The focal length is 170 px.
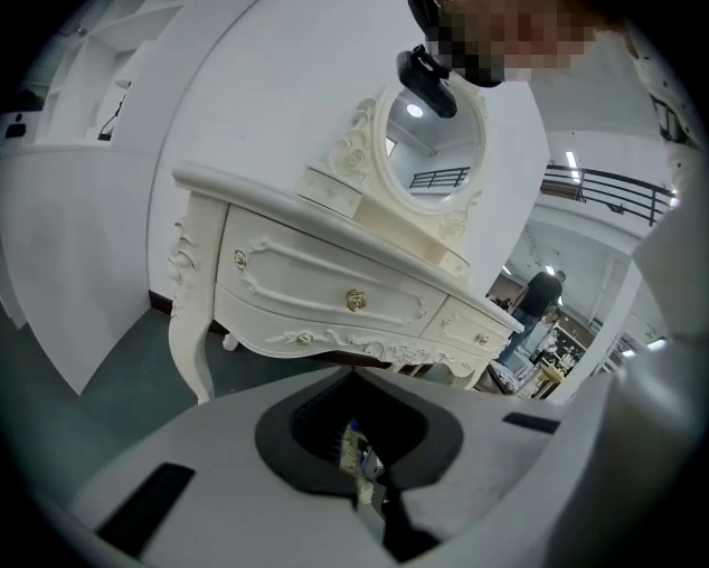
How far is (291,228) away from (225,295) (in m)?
0.148

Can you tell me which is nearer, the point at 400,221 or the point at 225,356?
the point at 400,221

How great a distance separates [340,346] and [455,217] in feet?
2.353

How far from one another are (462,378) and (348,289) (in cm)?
69.2

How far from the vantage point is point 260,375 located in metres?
0.667

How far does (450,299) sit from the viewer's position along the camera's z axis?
1.061 feet

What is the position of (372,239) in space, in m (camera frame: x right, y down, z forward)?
(0.022, -0.053, 0.200)

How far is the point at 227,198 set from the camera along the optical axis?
0.507ft

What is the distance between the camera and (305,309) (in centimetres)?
23.4

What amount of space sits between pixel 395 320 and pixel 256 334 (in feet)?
0.789

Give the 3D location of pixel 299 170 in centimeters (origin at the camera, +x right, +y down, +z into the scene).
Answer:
(-18.6, -38.5, 49.7)

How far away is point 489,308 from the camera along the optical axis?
13.55 inches

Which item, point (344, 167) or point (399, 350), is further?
point (344, 167)

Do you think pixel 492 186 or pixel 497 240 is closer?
pixel 492 186

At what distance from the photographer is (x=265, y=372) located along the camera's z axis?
69.0 cm

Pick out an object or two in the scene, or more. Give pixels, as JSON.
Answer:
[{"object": "oval mirror", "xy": [431, 143]}]

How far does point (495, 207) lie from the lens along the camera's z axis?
68.8 centimetres

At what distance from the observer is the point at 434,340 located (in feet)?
1.229
